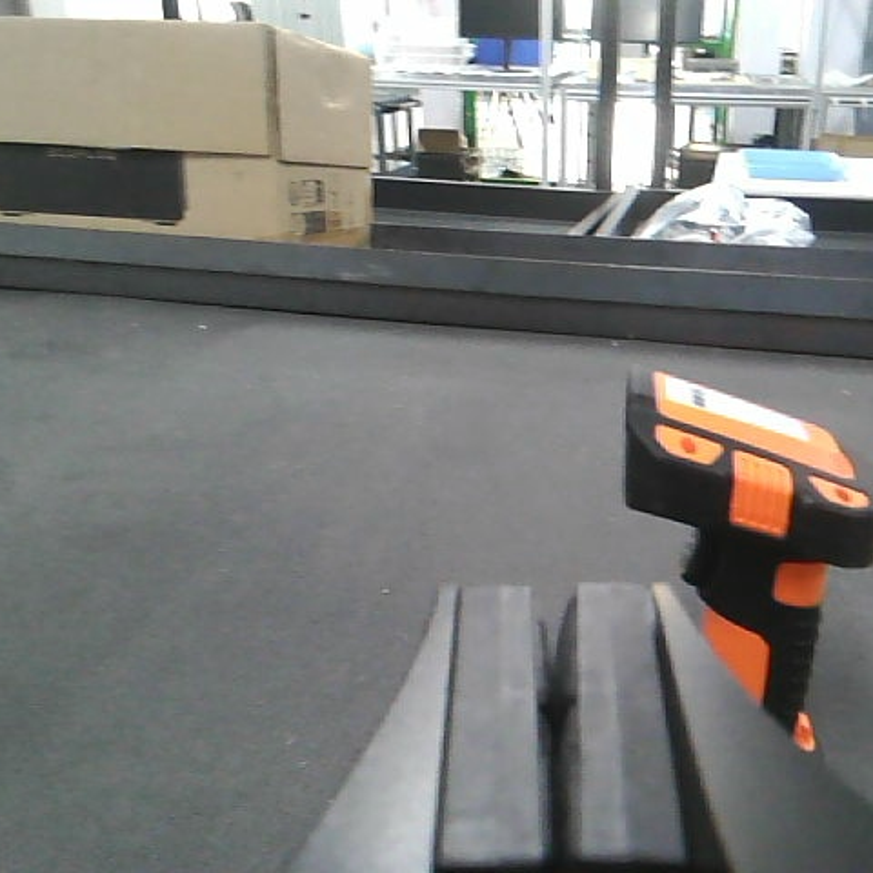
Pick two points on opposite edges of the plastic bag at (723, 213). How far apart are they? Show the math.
Real size ≈ 27.1 cm
Edges: (658, 210), (807, 218)
Apparent size = √((807 − 658)² + (218 − 210)²) = 149 px
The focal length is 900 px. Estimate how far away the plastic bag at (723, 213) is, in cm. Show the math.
Depth = focal length × real size / apparent size = 900 × 27.1 / 149 = 163.7 cm
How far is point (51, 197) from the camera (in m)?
1.028
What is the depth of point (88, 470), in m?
0.666
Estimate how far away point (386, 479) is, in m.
0.655
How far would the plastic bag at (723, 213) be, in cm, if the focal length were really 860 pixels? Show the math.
Depth = focal length × real size / apparent size = 860 × 27.1 / 149 = 156.4 cm
